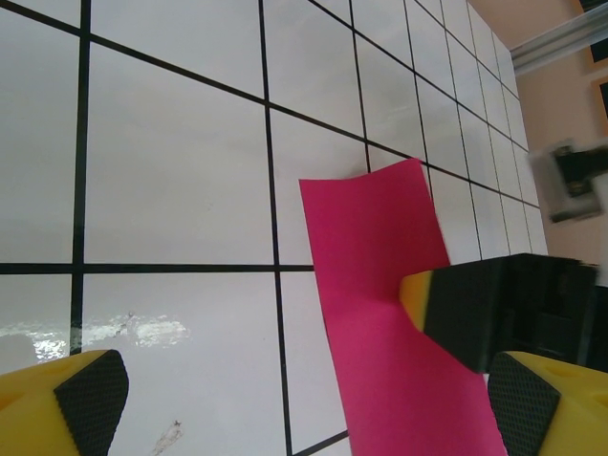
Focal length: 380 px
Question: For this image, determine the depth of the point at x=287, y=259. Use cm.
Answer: 21.8 cm

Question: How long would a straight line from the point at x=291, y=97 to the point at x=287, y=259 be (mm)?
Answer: 106 mm

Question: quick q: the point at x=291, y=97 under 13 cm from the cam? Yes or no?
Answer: no

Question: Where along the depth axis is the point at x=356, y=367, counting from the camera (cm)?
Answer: 23.5 cm

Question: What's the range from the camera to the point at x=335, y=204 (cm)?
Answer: 25.3 cm

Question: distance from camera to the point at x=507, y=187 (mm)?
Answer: 537 mm

